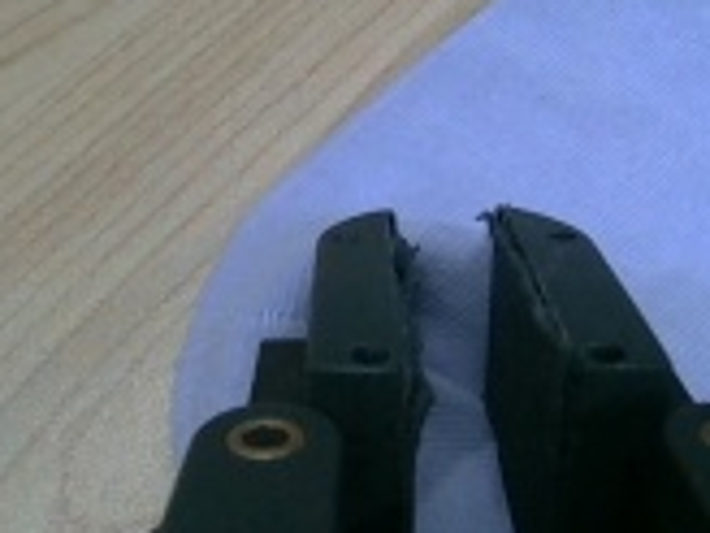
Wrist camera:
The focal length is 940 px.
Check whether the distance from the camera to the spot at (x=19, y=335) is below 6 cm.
No.
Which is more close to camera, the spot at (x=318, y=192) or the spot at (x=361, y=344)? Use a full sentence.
Between the spot at (x=318, y=192) and the spot at (x=361, y=344), the lens is nearest to the spot at (x=361, y=344).
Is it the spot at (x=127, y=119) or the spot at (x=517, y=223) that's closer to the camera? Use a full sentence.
Of the spot at (x=127, y=119) and the spot at (x=517, y=223), nearest the camera position is the spot at (x=517, y=223).
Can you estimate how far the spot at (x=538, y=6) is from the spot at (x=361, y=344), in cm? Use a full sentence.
distance from the spot at (x=361, y=344) to the spot at (x=538, y=6) is roughly 7 cm
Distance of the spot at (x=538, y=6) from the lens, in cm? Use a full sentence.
Looking through the camera, the spot at (x=538, y=6) is about 13 cm away.
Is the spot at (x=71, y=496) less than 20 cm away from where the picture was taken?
Yes.
